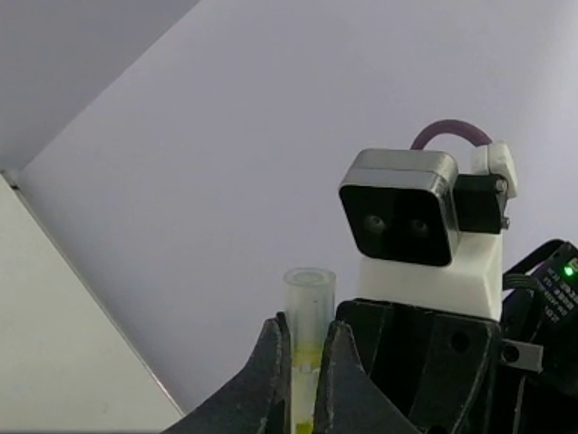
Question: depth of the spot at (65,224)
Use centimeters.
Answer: approx. 90 centimeters

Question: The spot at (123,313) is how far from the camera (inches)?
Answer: approx. 35 inches

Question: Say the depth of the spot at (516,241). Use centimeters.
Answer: approx. 75 centimeters

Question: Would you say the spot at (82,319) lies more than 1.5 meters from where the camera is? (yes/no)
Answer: no

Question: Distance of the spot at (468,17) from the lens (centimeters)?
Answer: approx. 77 centimeters

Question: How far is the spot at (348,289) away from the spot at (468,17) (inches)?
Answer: approx. 15 inches

